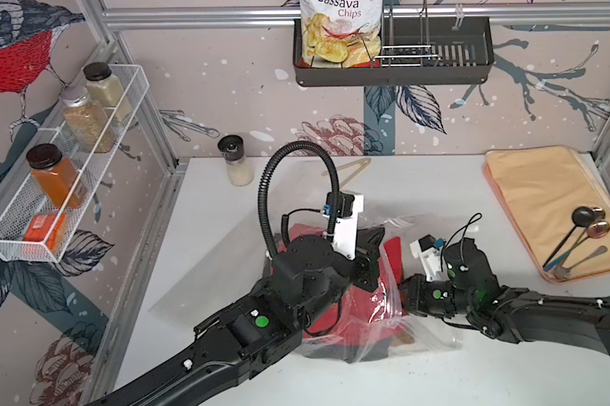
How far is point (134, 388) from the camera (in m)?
0.458
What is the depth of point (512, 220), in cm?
108.8
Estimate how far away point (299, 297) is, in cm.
54.1
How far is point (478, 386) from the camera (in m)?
0.854
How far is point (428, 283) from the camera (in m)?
0.813
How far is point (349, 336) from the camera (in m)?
0.809
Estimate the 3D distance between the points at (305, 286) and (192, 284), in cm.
51.6
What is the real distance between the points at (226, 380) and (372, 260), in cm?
23.3
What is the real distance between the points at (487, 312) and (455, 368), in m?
0.236
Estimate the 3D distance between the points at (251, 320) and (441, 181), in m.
0.757
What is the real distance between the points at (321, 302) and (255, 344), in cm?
10.4
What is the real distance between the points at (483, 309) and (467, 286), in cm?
4.8
